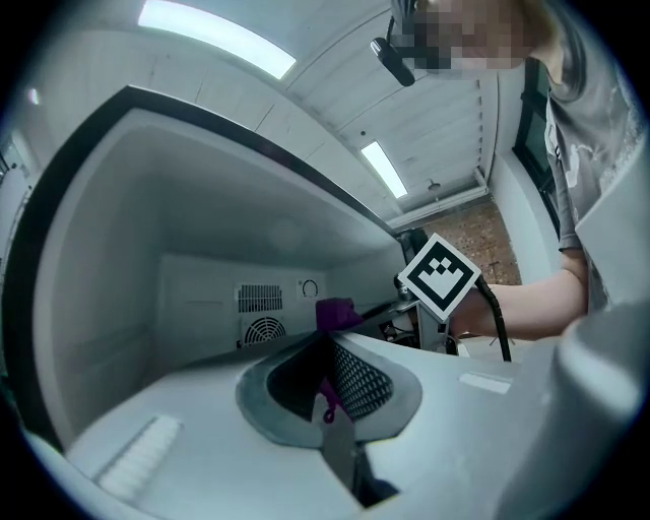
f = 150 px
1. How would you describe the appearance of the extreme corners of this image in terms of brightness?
Very dark, with heavy vignetting
2. What's the range from the camera to pixel x=309, y=184? Use centimeters.
It's roughly 11.5 centimeters from the lens.
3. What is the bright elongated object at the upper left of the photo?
It is a ceiling light.
4. Looking at this photo, what's the depth of pixel x=331, y=189? Use centimeters.
Roughly 13.5 centimeters from the viewpoint.
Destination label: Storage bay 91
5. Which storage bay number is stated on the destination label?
The destination label states storage bay 91.
6. Depth of pixel x=427, y=159 minus depth of the point near x=334, y=313? Use centimeters.
Roughly 160.8 centimeters.
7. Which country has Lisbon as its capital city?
Portugal
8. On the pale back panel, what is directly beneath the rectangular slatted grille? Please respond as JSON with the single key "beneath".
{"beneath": "round vent"}
9. So how far away from us is pixel x=407, y=232 in this picture? Use centimeters.
I'd say 28.9 centimeters.
